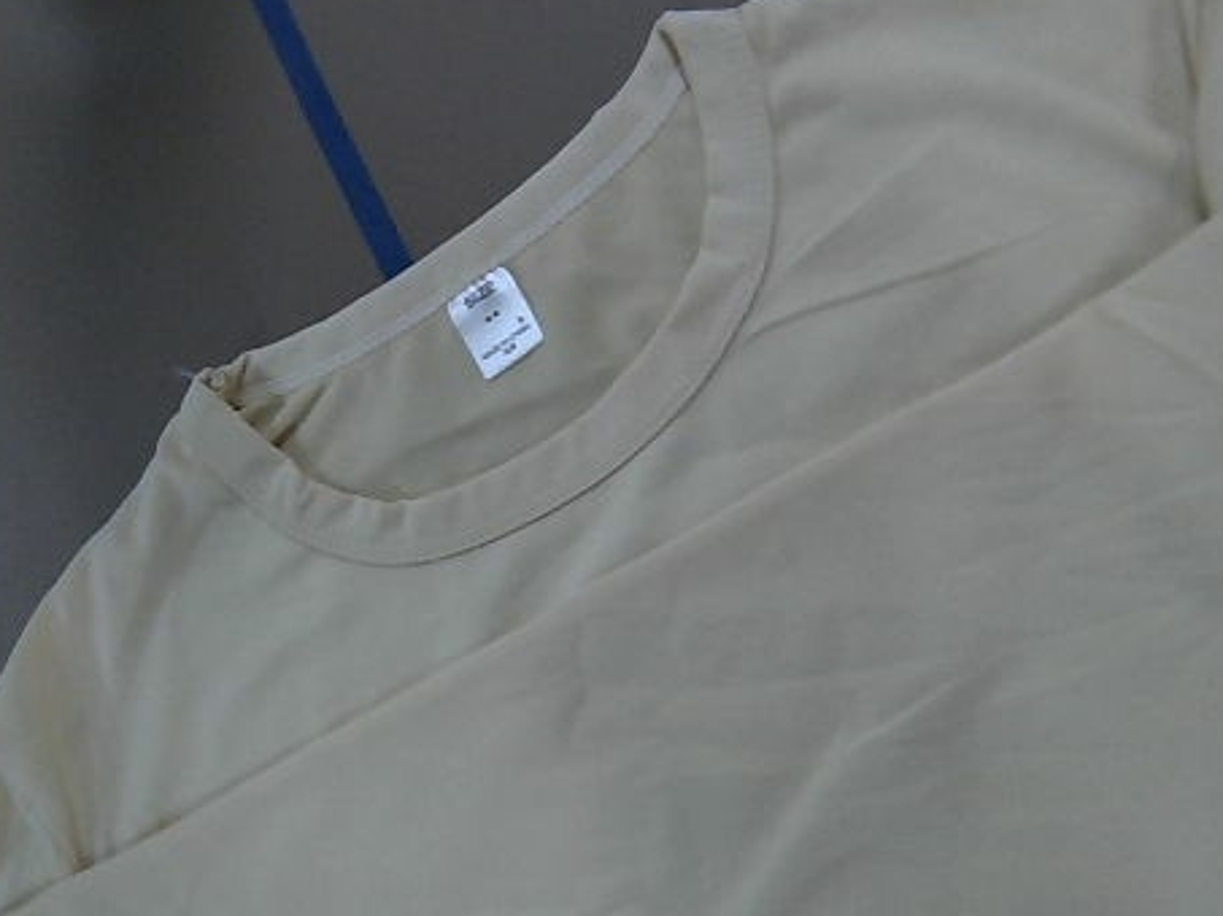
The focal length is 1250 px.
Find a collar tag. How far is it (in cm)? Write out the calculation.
Location: (500, 325)
Endpoints: (473, 283), (518, 363)
Apparent size = sqrt((518 - 473)^2 + (363 - 283)^2) = 92 px
Actual size: about 2.7 cm
Distance from the camera = focal length * actual size / apparent size = 1250 * 2.7 / 92 = 36.7 cm
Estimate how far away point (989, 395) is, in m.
0.290
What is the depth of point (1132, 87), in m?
0.285
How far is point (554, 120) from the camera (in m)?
0.344
